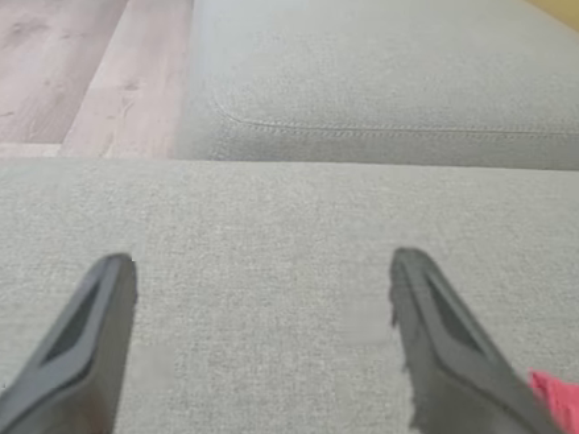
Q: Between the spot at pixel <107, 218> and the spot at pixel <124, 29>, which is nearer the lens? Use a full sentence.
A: Looking at the spot at pixel <124, 29> and the spot at pixel <107, 218>, what sits nearer the lens is the spot at pixel <107, 218>.
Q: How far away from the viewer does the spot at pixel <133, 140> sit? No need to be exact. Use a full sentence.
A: Measured from the camera, the spot at pixel <133, 140> is 1309 millimeters away.
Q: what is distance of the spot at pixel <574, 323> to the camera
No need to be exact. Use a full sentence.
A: Relative to the camera, the spot at pixel <574, 323> sits at a depth of 313 millimeters.
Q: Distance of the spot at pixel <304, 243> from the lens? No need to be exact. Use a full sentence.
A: Seen from the camera, the spot at pixel <304, 243> lies at a depth of 364 millimeters.
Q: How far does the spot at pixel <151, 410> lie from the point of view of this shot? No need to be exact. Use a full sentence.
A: Seen from the camera, the spot at pixel <151, 410> lies at a depth of 257 millimeters.
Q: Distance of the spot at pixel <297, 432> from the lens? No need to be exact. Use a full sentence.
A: Measured from the camera, the spot at pixel <297, 432> is 252 millimeters away.
